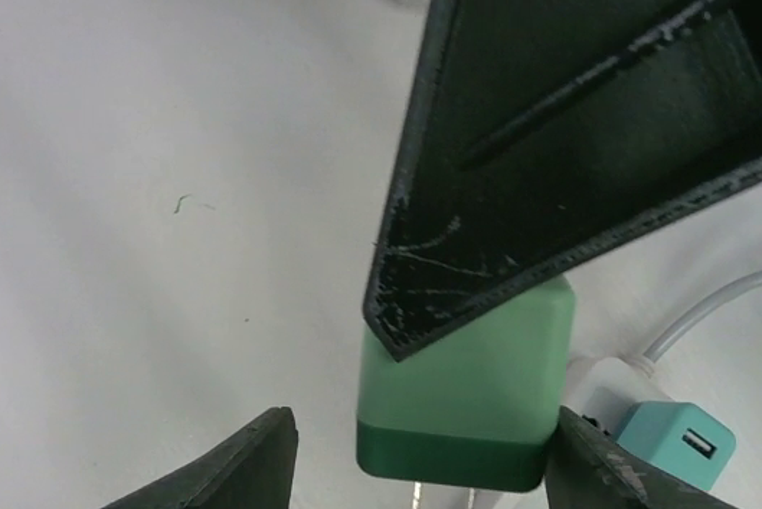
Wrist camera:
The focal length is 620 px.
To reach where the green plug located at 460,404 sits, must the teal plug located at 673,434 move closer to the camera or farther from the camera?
closer
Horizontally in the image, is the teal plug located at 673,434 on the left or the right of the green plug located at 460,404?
right
